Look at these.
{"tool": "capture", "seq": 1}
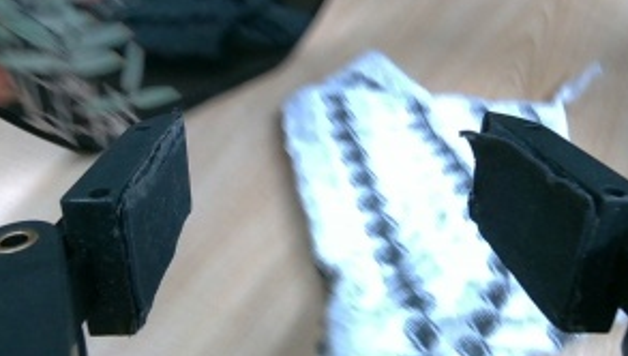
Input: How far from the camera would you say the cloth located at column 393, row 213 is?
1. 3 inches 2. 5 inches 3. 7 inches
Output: 3.
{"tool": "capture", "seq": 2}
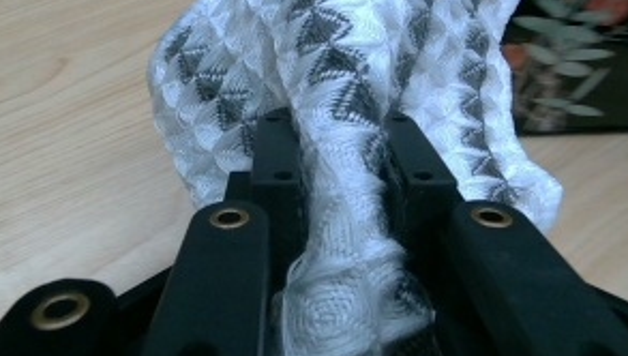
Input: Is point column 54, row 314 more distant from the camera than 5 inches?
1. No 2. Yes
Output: 1.
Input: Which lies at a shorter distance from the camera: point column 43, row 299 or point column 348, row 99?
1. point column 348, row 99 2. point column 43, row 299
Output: 2.
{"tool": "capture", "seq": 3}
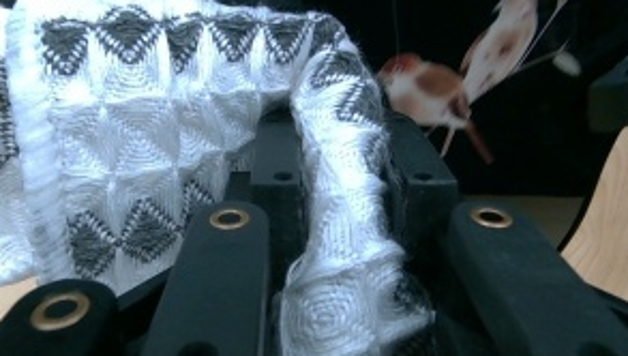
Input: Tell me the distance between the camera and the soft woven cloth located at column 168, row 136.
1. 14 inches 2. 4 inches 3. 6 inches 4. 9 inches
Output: 2.
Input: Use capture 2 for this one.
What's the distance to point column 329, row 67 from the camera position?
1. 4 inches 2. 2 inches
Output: 1.
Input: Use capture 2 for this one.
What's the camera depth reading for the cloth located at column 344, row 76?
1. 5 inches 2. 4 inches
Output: 2.
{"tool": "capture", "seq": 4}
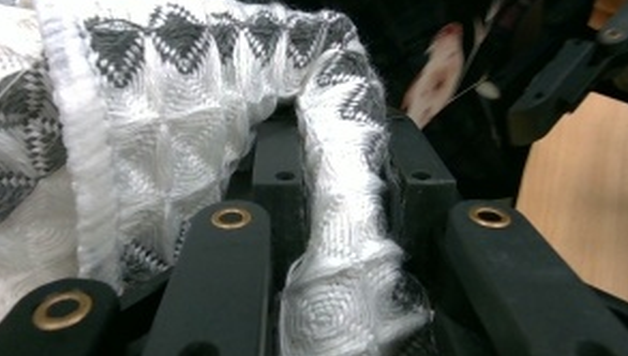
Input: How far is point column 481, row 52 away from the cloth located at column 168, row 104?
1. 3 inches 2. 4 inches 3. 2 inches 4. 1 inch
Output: 2.
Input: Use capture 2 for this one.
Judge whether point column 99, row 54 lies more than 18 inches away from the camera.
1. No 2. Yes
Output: 1.
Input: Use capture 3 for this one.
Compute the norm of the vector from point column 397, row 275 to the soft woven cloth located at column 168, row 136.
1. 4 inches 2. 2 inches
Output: 2.
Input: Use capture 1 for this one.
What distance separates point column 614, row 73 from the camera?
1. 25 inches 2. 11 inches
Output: 2.
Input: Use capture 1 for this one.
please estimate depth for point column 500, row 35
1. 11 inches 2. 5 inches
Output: 1.
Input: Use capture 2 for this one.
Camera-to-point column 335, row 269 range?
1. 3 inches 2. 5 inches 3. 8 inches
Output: 1.
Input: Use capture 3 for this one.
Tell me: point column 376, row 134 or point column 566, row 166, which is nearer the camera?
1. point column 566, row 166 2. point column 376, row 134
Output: 2.
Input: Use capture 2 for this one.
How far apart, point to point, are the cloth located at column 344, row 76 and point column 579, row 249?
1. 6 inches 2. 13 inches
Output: 1.
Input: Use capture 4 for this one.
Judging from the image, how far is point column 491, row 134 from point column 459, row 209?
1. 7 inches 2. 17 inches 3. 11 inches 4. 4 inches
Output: 4.
